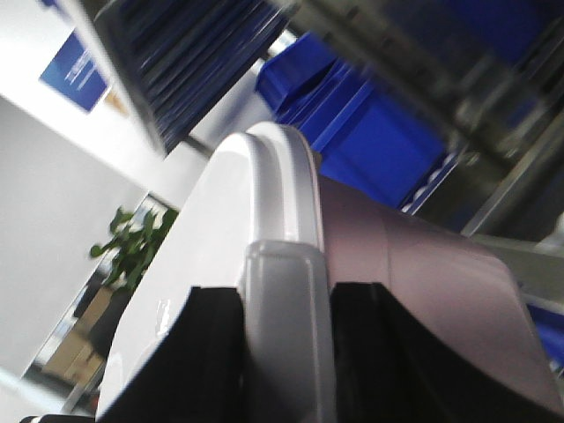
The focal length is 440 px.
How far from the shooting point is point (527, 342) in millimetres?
154

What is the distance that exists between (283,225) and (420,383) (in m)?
0.061

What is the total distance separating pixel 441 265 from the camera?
0.159 metres

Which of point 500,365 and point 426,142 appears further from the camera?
point 426,142

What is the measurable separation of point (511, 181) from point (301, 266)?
0.560m

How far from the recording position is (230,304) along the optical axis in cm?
9.5

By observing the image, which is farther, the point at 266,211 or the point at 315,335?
the point at 266,211

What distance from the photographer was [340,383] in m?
0.087

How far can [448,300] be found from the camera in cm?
15.3

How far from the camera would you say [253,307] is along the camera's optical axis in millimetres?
93

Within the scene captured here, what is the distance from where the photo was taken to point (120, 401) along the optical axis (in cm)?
6.8

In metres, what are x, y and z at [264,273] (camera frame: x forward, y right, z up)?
(0.099, -0.004, -0.018)

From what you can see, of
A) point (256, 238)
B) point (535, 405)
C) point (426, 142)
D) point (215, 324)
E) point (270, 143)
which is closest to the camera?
point (535, 405)

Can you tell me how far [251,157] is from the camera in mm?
148

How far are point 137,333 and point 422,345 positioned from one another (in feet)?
0.612

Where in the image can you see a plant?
(133, 248)

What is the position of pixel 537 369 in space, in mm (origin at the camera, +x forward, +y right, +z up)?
(148, 87, -59)

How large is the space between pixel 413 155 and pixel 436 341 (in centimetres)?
73.1
